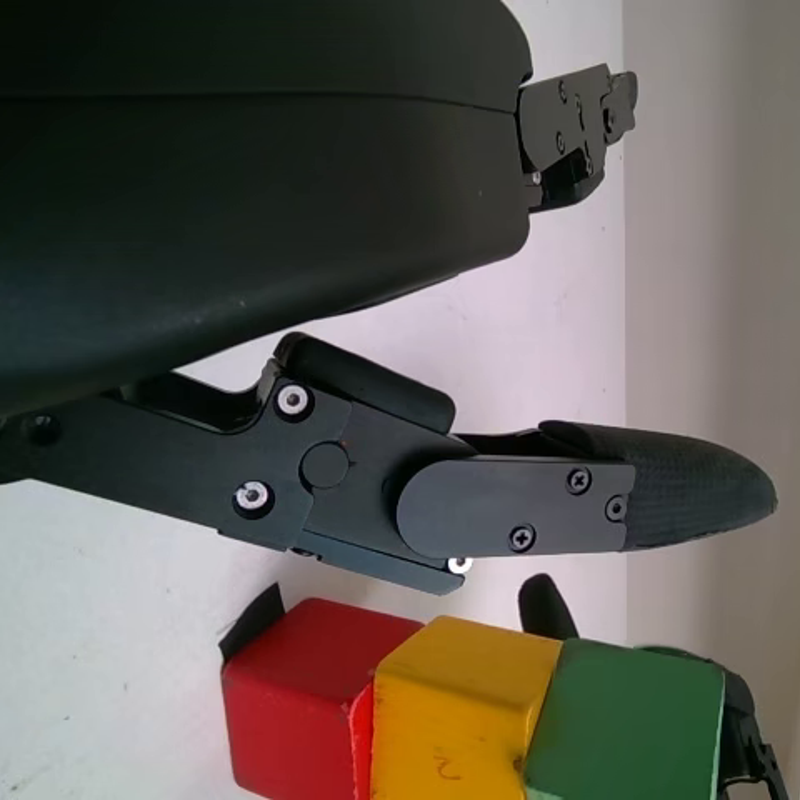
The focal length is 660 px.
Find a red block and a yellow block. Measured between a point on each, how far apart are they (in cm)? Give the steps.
Red block: at (297, 687), depth ≈ 18.6 cm
Yellow block: at (460, 690), depth ≈ 17.9 cm
Difference across the image ≈ 4.7 cm
Depth difference = 18.6 − 17.9 = 0.7 cm
Distance = √(difference across the image² + depth difference²) = √(4.7² + 0.7²) = 4.8 cm
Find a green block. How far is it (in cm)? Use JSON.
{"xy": [630, 717], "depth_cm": 17.3}
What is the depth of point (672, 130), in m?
0.49
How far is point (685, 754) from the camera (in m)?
0.16
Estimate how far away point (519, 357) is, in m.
0.37
